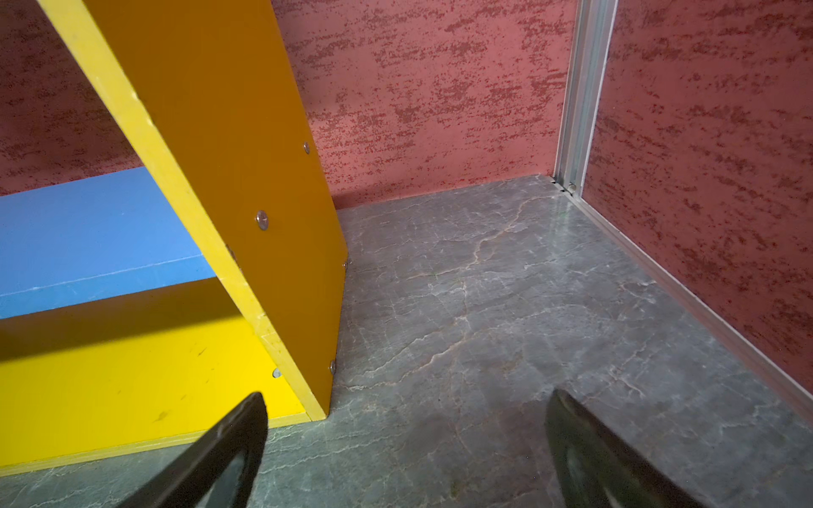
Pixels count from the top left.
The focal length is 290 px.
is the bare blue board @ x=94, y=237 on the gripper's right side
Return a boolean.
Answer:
False
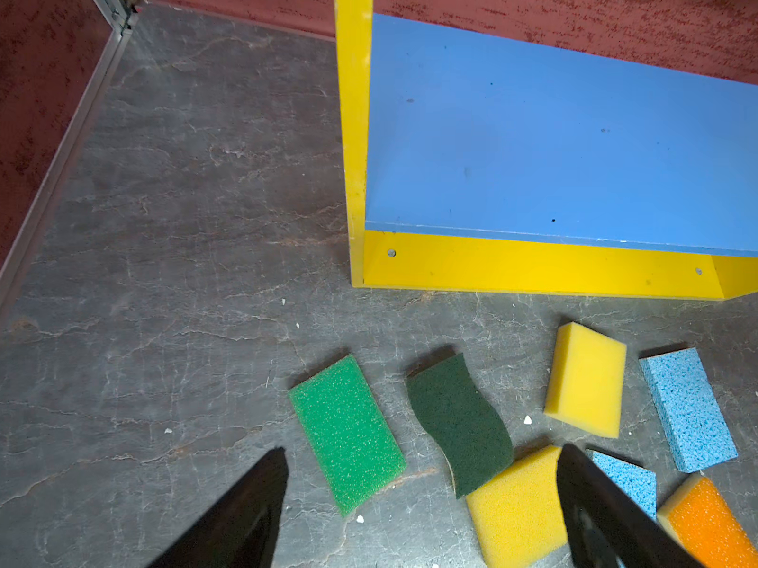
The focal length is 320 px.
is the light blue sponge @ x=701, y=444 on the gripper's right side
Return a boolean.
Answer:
True
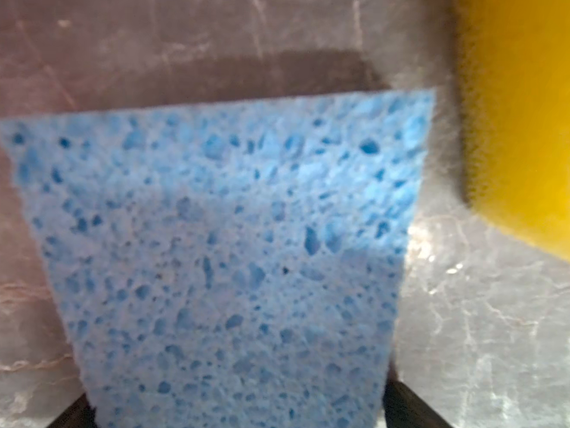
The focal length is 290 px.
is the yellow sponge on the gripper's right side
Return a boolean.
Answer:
True
